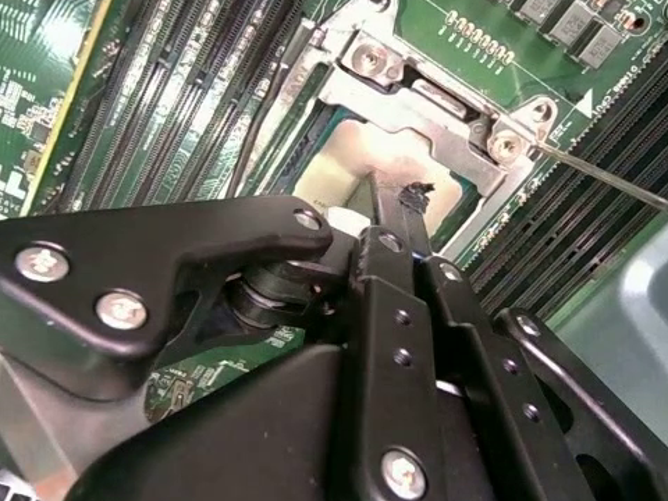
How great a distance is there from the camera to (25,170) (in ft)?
0.514

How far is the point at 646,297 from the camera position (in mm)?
177

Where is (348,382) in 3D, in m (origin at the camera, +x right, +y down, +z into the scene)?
(0.002, 0.018, 0.078)

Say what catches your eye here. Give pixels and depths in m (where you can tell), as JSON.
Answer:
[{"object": "thin wire locking lever", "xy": [654, 202]}, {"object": "cpu cover", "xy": [420, 80], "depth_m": 0.144}]

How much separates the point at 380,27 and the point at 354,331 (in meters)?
0.085

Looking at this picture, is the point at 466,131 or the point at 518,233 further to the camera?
the point at 518,233

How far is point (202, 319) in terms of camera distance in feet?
0.332

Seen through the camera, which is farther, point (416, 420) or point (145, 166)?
point (145, 166)

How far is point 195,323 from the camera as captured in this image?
9.9 centimetres

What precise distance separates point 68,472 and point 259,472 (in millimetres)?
21

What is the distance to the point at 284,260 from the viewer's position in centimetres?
10.5

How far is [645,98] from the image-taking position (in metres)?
0.149

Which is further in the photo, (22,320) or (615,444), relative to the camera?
(615,444)

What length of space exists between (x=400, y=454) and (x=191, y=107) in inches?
4.45

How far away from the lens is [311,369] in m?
0.082

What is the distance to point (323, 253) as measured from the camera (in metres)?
0.113

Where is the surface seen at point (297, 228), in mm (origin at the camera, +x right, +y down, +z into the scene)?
(-7, -4, 107)
